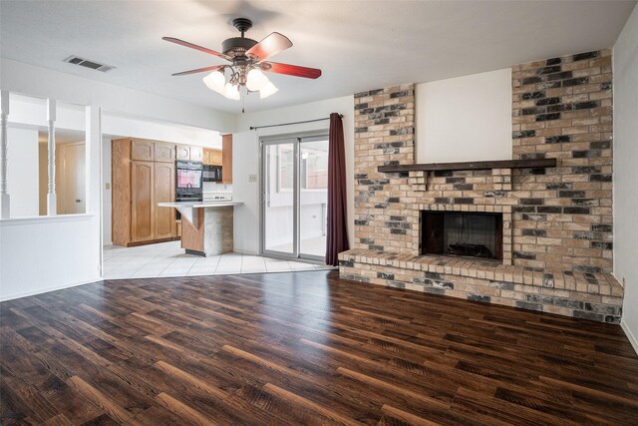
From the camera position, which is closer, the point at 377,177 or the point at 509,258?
the point at 509,258

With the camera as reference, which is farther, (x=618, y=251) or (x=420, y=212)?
(x=420, y=212)

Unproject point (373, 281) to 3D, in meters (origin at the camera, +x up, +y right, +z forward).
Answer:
(-0.85, 0.67, 4.45)

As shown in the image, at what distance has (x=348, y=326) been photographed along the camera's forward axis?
9.75 ft

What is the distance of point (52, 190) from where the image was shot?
14.0 ft

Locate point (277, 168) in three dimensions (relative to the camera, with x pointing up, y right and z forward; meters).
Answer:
(0.77, -0.71, 6.17)

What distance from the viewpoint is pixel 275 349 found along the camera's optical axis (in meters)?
2.53

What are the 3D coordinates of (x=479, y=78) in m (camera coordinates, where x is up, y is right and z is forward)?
(1.56, 1.87, 4.16)

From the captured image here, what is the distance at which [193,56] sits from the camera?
3680 millimetres

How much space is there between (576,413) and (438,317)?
141cm

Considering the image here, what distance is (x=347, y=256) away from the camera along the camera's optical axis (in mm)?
4652

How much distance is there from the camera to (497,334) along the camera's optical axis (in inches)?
110

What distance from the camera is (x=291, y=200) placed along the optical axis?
6.07 metres

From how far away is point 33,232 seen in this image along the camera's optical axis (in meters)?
3.96

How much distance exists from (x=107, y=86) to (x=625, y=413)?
5.72 m

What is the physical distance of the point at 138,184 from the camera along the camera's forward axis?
723cm

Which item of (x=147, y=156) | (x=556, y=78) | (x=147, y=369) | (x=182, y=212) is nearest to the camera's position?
(x=147, y=369)

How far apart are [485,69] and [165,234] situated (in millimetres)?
6870

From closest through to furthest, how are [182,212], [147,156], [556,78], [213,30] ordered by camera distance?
[213,30], [556,78], [182,212], [147,156]

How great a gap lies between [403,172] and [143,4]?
324 cm

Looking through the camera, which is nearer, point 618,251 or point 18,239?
point 618,251

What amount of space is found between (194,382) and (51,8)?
293 cm

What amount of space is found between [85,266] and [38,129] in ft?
10.7
